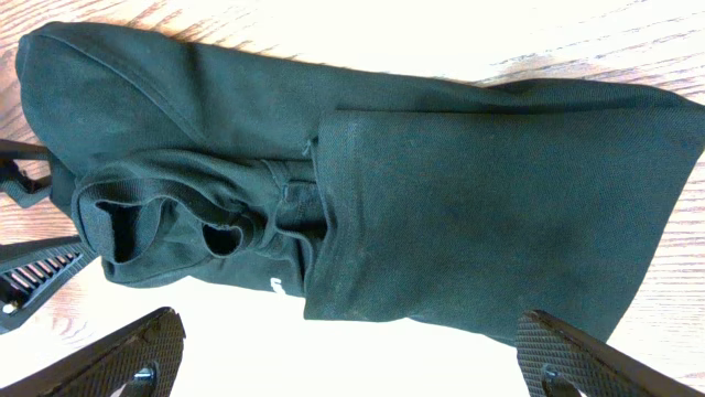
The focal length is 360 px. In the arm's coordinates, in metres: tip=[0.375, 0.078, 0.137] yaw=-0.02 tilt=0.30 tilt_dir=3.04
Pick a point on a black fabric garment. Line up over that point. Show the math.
Black fabric garment: pixel (444, 203)
Spot straight below the gripper: (413, 178)
Error right in the picture ≈ 0.018 m
Error up in the picture ≈ -0.014 m
Picture right, in the arm's axes = (cos(yaw), sin(yaw)) = (cos(-0.02), sin(-0.02)) = (1.000, -0.020)
Picture up, in the arm's axes = (-sin(yaw), cos(yaw)) = (0.020, 1.000)
Move = error right × picture right + error up × picture up = 0.018 × (1.000, -0.020) + (-0.014) × (0.020, 1.000) = (0.018, -0.014) m
Target = tip + move = (0.375, 0.078) + (0.018, -0.014) = (0.393, 0.064) m
Length of the move = √(0.018² + (-0.014)²) = 0.023 m
Lined up already (within 0.02 m)? 0.023 ≥ 0.02, so no
